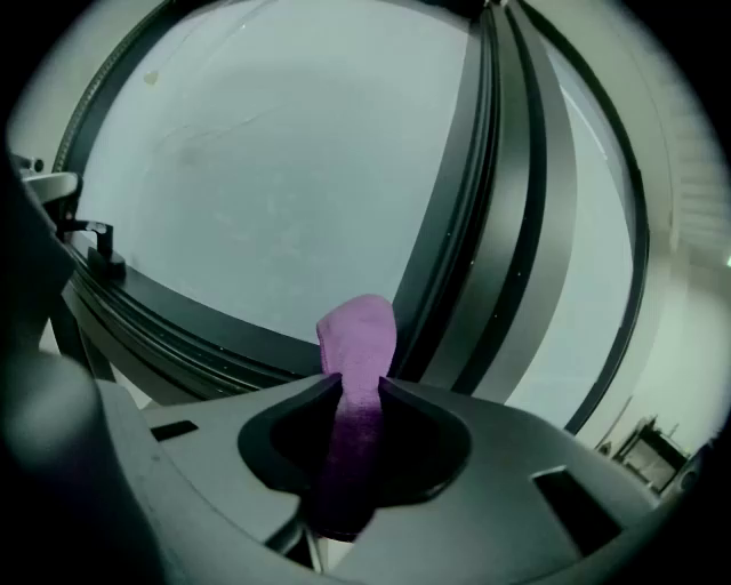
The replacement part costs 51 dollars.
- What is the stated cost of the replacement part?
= The replacement part costs 51 dollars.
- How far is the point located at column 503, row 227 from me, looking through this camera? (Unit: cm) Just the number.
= 7.9
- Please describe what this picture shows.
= A gripper holds a piece of purple cloth in front of a pale, dark-framed panel that resembles a window, seen through a wide-angle lens.
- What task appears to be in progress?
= Possibly wiping a window with a cloth.
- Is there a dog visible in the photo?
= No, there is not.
